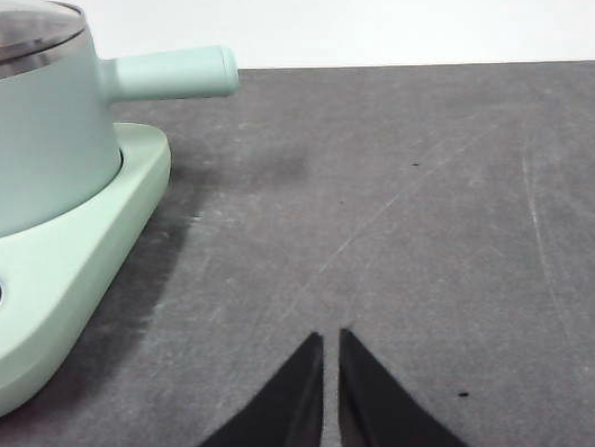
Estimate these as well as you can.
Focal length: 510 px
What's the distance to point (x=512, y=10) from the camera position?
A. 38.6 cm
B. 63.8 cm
B.
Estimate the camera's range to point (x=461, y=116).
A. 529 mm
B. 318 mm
A.
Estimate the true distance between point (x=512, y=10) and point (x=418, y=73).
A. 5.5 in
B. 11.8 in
A.
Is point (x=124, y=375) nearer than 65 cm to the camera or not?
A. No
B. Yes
B.
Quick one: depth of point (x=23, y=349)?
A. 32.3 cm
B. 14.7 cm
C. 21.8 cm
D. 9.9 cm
C.
